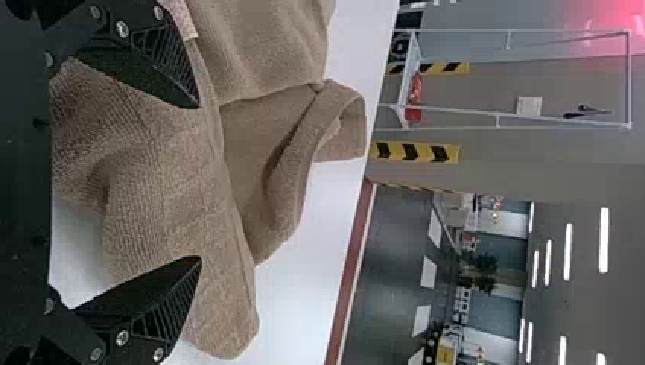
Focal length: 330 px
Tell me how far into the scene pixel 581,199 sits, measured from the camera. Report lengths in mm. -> 2329 mm
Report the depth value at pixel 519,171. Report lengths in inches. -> 82.2 in
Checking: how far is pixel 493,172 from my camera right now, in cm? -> 219.8 cm
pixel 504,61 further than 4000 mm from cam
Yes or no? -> no
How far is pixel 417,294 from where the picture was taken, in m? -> 6.082 m
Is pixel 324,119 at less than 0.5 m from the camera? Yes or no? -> yes
